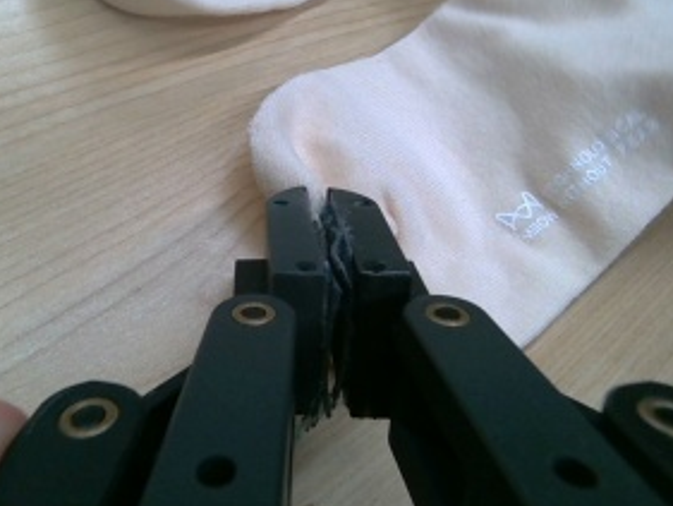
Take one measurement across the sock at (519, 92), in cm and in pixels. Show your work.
Real span: about 8.5 cm
Endpoints: (440, 8), (643, 225)
Span in the image = sqrt((643 - 440)^2 + (225 - 8)^2) = 297 px
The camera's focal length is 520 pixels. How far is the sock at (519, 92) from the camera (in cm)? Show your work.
Depth = focal length * real span / span in the image = 520 * 8.5 / 297 = 14.9 cm
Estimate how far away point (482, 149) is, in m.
0.134
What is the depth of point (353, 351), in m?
0.079
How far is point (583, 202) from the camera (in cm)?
12.9
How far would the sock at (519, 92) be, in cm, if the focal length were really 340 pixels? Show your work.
Depth = focal length * real span / span in the image = 340 * 8.5 / 297 = 9.7 cm
